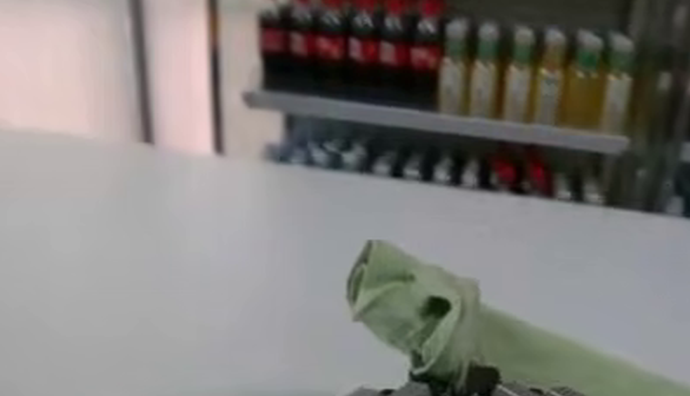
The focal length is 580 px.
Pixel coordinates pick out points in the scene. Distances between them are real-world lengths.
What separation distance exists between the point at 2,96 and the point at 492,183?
1930 millimetres

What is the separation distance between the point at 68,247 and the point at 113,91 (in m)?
1.874

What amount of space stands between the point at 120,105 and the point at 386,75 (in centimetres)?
125.5

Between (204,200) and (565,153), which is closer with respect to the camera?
(204,200)

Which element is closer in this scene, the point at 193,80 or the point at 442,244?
the point at 442,244

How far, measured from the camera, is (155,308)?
0.388m

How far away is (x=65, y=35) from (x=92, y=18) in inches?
5.41

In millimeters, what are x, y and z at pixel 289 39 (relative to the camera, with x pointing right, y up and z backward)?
(-119, 356, -1344)

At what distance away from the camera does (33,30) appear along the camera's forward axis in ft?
7.242

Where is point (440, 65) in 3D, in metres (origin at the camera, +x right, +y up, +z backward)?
(0.216, 0.294, -1.279)

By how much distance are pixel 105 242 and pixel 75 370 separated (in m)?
0.161

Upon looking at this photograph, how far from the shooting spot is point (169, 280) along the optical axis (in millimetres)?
422

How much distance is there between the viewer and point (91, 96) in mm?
2228

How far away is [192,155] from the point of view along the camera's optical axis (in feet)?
2.201

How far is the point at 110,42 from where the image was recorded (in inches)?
83.87

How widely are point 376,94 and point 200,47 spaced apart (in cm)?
93.1

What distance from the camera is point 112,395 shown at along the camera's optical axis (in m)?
0.311

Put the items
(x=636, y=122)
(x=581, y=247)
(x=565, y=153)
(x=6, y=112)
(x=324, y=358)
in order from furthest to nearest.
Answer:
(x=6, y=112) → (x=565, y=153) → (x=636, y=122) → (x=581, y=247) → (x=324, y=358)

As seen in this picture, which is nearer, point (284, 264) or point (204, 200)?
point (284, 264)

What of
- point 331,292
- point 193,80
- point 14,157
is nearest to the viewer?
point 331,292

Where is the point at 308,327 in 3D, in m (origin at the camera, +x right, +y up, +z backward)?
(-0.022, -0.083, -0.369)

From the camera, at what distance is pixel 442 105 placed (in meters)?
1.298

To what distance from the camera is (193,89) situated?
2.103 metres
